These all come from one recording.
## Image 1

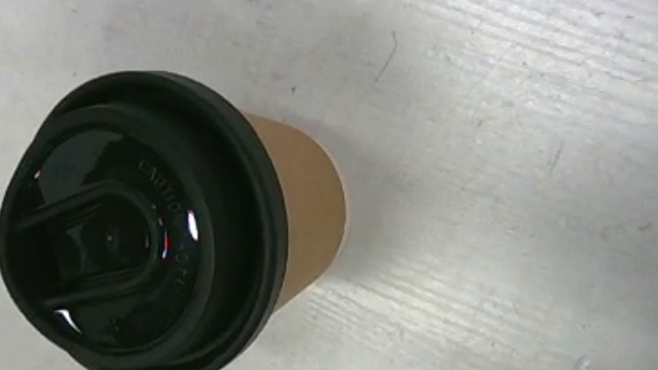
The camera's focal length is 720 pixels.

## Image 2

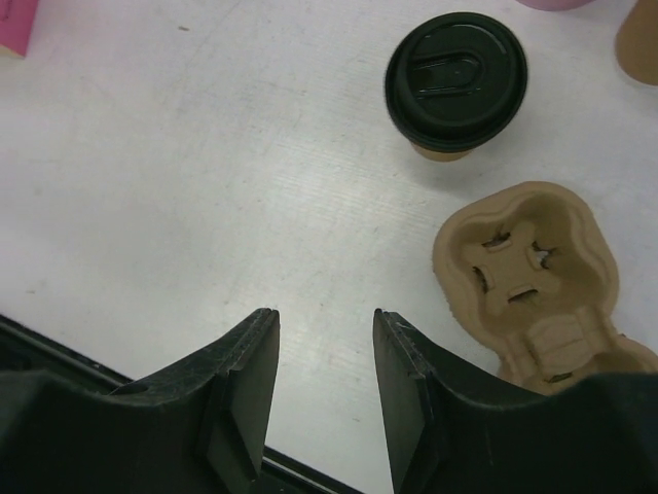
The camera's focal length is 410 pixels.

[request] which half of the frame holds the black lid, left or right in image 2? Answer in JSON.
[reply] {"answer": "right"}
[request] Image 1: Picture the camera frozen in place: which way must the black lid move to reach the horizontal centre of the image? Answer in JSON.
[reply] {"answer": "right"}
